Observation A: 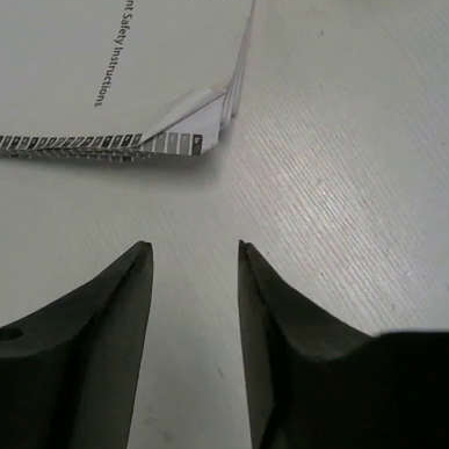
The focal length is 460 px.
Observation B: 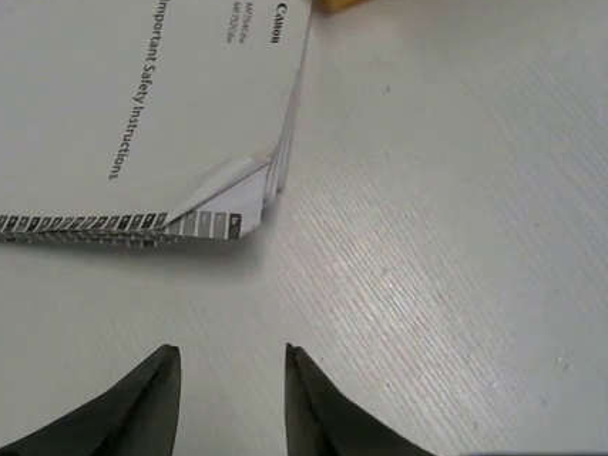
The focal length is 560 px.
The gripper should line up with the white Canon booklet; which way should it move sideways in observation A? left
